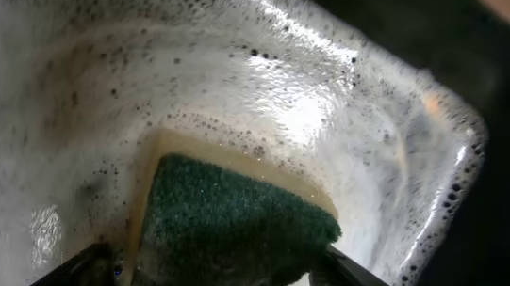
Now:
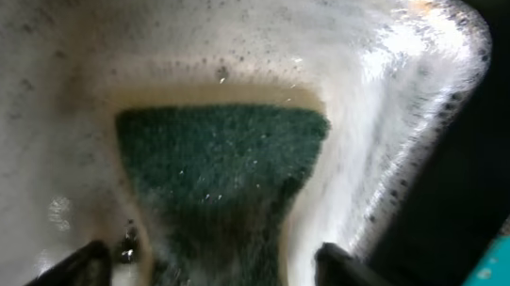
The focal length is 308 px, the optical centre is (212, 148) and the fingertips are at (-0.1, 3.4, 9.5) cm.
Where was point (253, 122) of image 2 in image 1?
[281, 206]
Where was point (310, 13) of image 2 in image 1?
[339, 114]
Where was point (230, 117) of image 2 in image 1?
[265, 195]
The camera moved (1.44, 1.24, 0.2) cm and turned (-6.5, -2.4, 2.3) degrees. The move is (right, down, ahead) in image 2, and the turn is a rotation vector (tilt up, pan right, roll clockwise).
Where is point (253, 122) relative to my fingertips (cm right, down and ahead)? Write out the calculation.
In image 1: (281, 206)
Lens distortion: small
Corrected for the turn = (281, 206) rotated by (6.5, 2.4, -2.3) degrees = (295, 168)
Shift in y = 168 - 122 = 46 px
Pixels from centre = 168 - 148 = 20 px
Depth = (focal length * move down - pixels from centre * move ahead) / shift = (308 * 1.24 - 20 * 0.2) / 46 = (381.92 - 4) / 46 = 377.92 / 46 = 8.2 cm
Right of the camera = (x - centre x) * depth / focal length = (253 - 212) * 8.2 / 308 = 1.1 cm
Down from the camera = (y - centre y) * depth / focal length = (122 - 148) * 8.2 / 308 = -0.7 cm
From the fingertips = (right, down, depth) - fingertips = (1.1, -0.7, 8.2) - (-0.1, 3.4, 9.5) = (1.2, -4.1, -1.3) cm
Between the fingers? no
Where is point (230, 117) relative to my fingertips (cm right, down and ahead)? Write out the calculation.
In image 1: (265, 195)
Lens distortion: small
Corrected for the turn = (265, 195) rotated by (6.5, 2.4, -2.3) degrees = (279, 158)
Shift in x = 279 - 230 = 49 px
Pixels from centre = 279 - 212 = 67 px
Depth = (focal length * move right - pixels from centre * move ahead) / shift = (308 * 1.44 - 67 * 0.2) / 49 = (443.52 - 13.4) / 49 = 430.12 / 49 = 8.8 cm
Right of the camera = (x - centre x) * depth / focal length = (230 - 212) * 8.8 / 308 = 0.5 cm
Down from the camera = (y - centre y) * depth / focal length = (117 - 148) * 8.8 / 308 = -0.9 cm
From the fingertips = (right, down, depth) - fingertips = (0.5, -0.9, 8.8) - (-0.1, 3.4, 9.5) = (0.6, -4.3, -0.7) cm
Between the fingers? no
